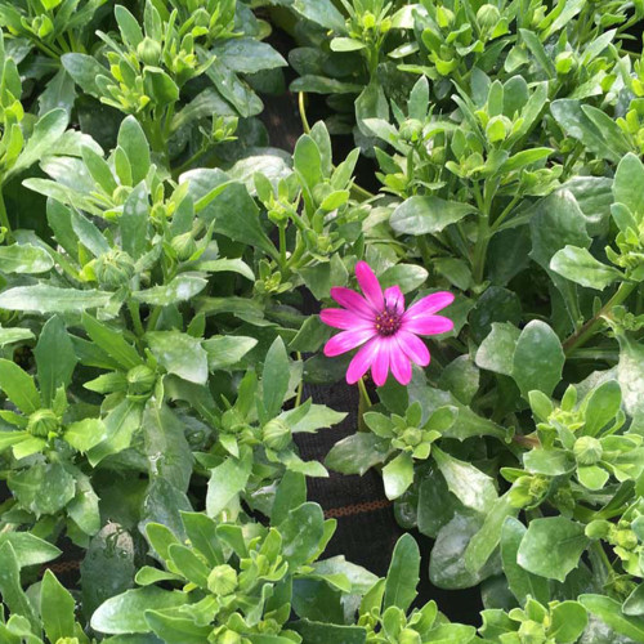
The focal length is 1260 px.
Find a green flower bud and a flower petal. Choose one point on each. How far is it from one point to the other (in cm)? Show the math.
Green flower bud: pixel (113, 268), depth ≈ 50.1 cm
Flower petal: pixel (344, 318), depth ≈ 57.3 cm
Offset in the image plane ≈ 9.5 cm
Depth offset = 57.3 - 50.1 = 7.2 cm
Straight-line distance = √(offset in the image plane² + depth offset²) = √(9.5² + 7.2²) = 11.9 cm
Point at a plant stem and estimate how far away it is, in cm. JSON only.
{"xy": [596, 318], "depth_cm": 58.1}
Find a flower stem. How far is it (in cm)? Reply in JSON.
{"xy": [362, 405], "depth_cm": 67.4}
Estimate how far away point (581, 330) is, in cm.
59.6
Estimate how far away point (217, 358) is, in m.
0.531
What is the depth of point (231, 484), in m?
0.509
